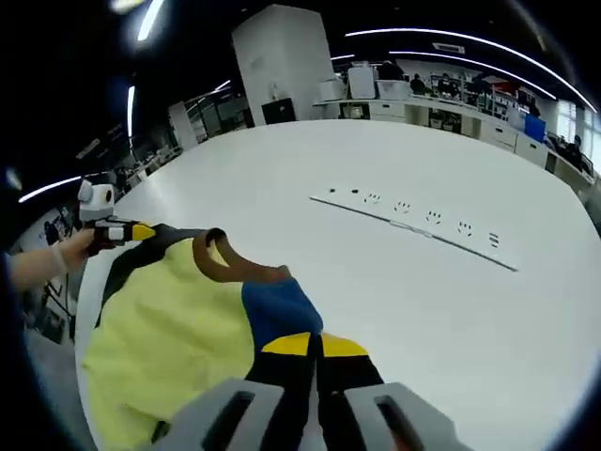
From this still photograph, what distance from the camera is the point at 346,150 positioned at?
42.0cm

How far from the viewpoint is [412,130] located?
0.524m

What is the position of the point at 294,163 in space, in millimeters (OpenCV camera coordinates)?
(-35, -165, 404)

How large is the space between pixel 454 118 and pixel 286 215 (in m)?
4.577

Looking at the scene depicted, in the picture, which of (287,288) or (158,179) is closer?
(287,288)

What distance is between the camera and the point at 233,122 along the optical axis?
417.6 centimetres

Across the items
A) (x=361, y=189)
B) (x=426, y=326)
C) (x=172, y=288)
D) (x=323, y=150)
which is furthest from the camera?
(x=323, y=150)

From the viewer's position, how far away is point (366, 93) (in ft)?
5.174

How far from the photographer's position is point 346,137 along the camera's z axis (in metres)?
0.510

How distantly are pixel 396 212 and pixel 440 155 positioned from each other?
27.4 cm

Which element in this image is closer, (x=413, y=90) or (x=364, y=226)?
(x=364, y=226)

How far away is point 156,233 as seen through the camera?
26.5cm

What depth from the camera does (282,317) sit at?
0.128 metres

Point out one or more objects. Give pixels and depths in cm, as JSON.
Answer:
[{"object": "garment", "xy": [178, 329], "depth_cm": 14.1}]

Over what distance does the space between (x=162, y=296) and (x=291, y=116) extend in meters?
2.502

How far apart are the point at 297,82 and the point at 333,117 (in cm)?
70.2

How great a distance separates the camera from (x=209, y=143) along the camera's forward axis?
1.136 metres

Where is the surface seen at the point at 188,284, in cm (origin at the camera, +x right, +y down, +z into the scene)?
(-12.9, 4.6, 17.7)
